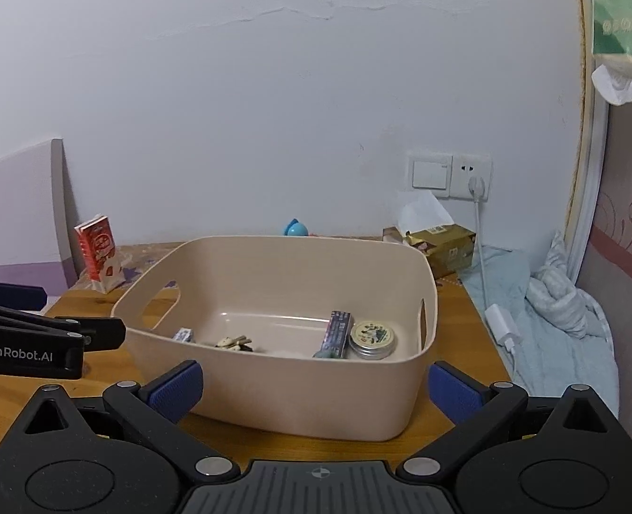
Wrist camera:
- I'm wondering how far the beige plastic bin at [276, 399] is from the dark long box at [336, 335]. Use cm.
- 14.9 cm.
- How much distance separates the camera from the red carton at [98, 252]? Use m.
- 0.533 m.
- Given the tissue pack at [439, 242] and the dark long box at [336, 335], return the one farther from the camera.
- The tissue pack.
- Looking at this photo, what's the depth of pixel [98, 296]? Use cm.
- 55.3 cm.
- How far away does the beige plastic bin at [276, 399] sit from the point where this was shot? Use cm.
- 26.3 cm.
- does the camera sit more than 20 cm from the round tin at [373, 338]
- Yes.
